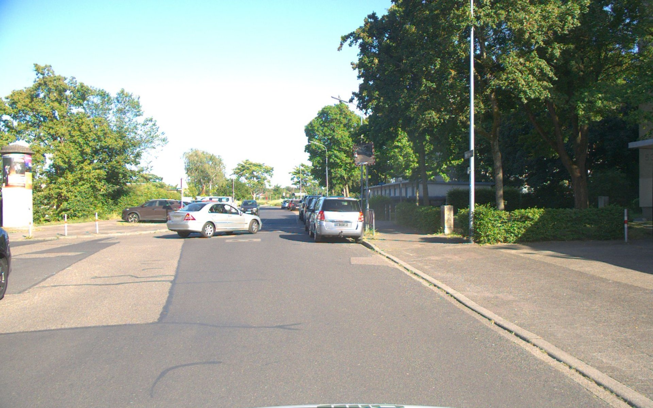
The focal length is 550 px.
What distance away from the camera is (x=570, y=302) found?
7.51 m

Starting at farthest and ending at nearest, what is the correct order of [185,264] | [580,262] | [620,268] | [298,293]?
[185,264], [580,262], [620,268], [298,293]

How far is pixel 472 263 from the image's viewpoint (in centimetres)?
1155

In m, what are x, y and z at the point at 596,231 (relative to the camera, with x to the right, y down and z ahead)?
(8.18, 0.91, 16.96)

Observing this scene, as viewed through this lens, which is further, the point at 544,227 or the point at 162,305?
the point at 544,227

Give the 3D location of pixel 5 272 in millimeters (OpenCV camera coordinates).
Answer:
(-5181, 1081, 8725)

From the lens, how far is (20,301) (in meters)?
8.05

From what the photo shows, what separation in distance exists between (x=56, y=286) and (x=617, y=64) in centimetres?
2595

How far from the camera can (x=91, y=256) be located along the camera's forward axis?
13950 millimetres

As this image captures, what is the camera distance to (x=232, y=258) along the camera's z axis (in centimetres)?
1284

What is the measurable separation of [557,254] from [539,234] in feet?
16.6

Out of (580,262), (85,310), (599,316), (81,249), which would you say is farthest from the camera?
(81,249)

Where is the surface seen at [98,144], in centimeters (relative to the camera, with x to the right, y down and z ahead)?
(-1702, -390, 4002)

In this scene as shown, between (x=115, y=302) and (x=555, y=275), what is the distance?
6721 millimetres

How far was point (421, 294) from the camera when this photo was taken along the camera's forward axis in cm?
819

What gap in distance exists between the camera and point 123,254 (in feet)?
46.6

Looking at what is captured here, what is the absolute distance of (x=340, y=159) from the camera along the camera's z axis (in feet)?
246

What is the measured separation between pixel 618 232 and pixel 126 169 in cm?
3459

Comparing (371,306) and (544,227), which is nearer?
(371,306)

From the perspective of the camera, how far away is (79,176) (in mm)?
36597

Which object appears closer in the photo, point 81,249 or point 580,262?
point 580,262

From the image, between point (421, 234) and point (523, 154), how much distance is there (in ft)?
119

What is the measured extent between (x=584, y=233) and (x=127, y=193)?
123ft
